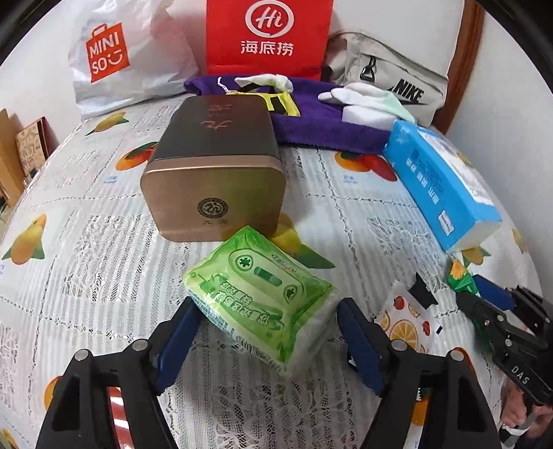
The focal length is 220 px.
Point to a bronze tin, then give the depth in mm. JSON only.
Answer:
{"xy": [215, 172], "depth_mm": 107}

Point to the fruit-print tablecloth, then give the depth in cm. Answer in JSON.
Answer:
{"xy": [92, 244], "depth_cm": 13.0}

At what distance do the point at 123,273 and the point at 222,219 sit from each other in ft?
0.260

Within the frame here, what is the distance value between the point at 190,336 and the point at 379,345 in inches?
3.31

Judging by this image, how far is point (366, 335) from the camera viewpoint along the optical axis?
7.6 centimetres

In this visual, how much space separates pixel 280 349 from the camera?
3.46 inches

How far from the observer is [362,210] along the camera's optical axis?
0.191m

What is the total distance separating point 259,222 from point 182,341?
85mm

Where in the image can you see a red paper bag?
(268, 31)

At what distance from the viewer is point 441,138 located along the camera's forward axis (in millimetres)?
225

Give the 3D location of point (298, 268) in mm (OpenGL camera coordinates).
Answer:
(11, -23, -114)

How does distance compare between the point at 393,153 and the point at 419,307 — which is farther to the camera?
the point at 393,153

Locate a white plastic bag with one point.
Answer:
(121,53)

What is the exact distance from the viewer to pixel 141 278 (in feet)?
0.400

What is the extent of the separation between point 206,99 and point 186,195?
0.351ft

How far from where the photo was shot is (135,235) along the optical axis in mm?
142

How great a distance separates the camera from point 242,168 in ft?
0.356

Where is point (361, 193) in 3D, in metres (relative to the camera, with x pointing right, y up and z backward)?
(0.084, 0.031, -0.206)

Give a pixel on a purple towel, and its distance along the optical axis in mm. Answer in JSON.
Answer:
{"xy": [319, 125], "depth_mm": 217}

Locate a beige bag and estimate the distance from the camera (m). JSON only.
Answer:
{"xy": [398, 75], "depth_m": 0.350}

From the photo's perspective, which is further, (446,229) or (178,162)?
(446,229)

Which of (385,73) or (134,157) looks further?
(385,73)

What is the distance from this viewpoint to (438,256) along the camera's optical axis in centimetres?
16.9
